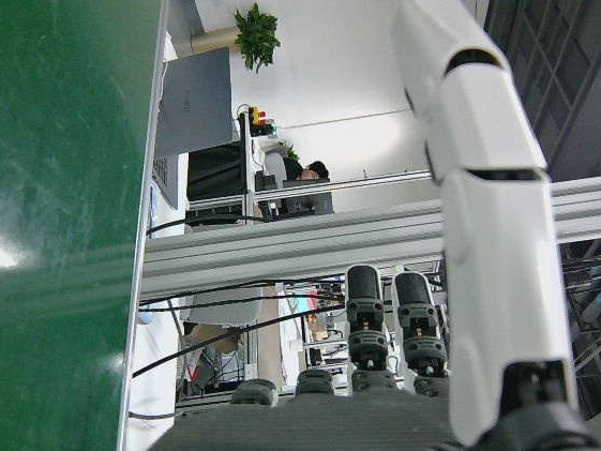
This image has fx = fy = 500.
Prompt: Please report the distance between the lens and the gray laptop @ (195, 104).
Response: 1.227m from the camera.

